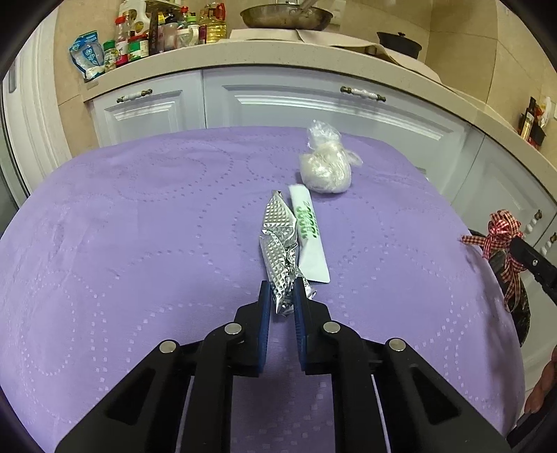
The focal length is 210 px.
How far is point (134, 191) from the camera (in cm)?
20.2
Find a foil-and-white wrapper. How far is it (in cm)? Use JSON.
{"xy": [277, 238], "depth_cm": 14.4}
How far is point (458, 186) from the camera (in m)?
0.539
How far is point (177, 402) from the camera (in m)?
0.048
